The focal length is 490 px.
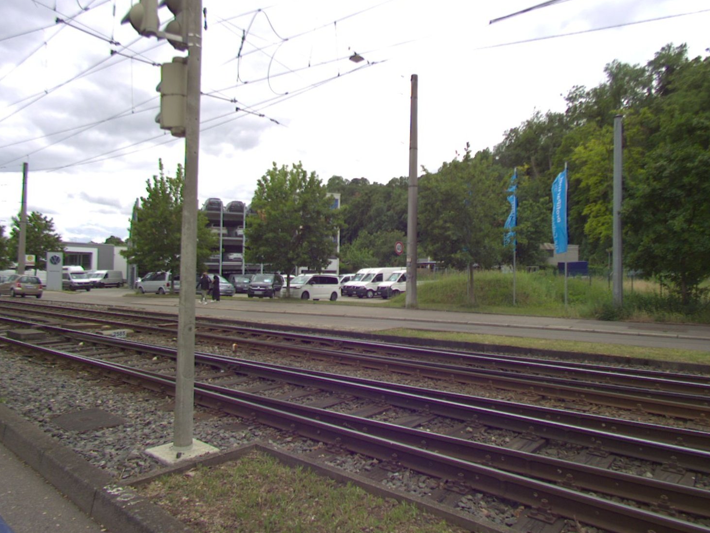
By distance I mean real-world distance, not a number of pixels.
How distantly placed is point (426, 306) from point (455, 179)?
641cm

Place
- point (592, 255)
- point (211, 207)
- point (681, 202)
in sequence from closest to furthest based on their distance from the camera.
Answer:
point (681, 202) → point (211, 207) → point (592, 255)

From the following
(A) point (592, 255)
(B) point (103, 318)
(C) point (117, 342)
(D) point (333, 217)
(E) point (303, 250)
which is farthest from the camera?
(A) point (592, 255)

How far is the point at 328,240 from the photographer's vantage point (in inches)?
1093

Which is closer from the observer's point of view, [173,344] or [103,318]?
[173,344]

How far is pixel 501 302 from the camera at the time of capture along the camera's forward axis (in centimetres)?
2501

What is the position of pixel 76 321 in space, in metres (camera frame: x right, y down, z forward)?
(-8.87, 1.70, 15.61)

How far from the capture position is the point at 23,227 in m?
43.0

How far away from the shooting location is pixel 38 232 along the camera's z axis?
48.8 metres

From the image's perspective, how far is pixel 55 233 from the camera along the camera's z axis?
51938 mm

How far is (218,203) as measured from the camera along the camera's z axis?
53.0 metres

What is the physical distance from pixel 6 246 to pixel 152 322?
54979 millimetres

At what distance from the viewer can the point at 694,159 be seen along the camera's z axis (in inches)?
671

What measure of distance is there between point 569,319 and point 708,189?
253 inches

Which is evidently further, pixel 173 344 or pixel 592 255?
pixel 592 255

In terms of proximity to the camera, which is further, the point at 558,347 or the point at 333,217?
the point at 333,217

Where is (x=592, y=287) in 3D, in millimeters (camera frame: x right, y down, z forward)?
(14045, 1225, 28581)

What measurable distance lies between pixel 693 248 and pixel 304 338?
13887 millimetres

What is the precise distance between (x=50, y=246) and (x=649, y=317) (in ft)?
174

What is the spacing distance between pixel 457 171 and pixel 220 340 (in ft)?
53.3

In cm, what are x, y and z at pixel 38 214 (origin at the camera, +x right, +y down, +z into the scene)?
(-3280, -527, 5061)

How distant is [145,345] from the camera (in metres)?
10.8

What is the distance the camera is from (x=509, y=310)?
74.7 feet
